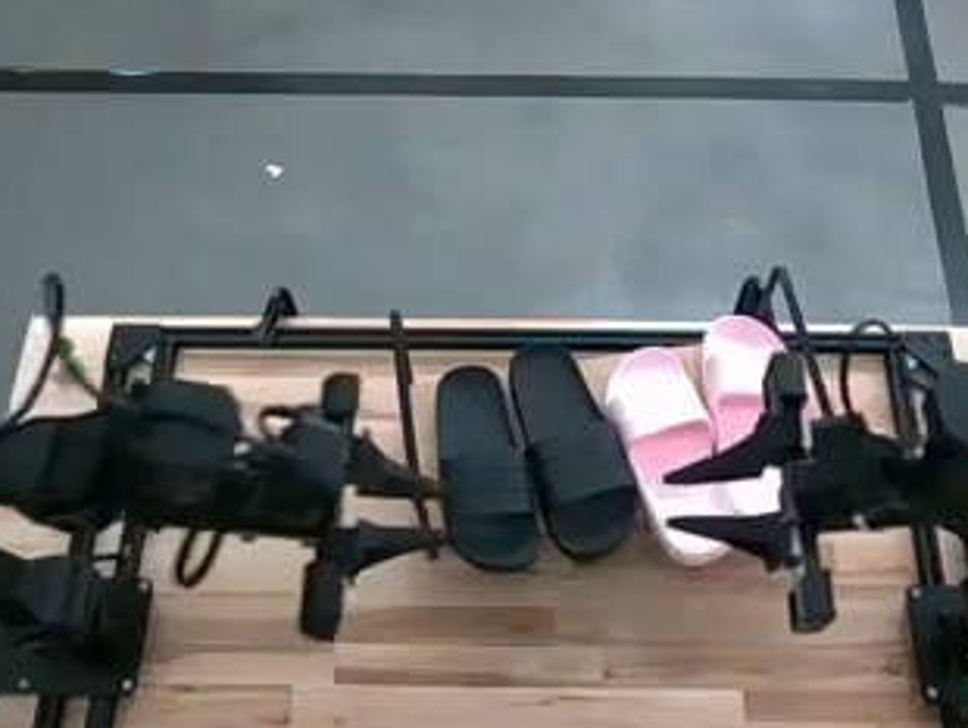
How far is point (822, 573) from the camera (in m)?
0.606
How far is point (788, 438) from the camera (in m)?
0.643
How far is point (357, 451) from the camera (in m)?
0.705
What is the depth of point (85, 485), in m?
0.639
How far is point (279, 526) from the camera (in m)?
0.671
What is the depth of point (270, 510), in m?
0.653
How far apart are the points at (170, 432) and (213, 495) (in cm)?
8.0
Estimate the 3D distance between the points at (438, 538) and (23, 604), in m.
0.422
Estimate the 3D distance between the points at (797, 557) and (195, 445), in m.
0.377
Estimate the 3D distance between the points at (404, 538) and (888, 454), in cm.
32.2
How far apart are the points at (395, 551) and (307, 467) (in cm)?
11.2
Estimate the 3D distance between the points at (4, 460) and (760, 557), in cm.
50.1
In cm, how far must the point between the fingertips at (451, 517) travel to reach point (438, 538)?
2.4
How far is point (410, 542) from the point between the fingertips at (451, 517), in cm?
4.1
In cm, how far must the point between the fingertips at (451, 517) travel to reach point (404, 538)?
4.4
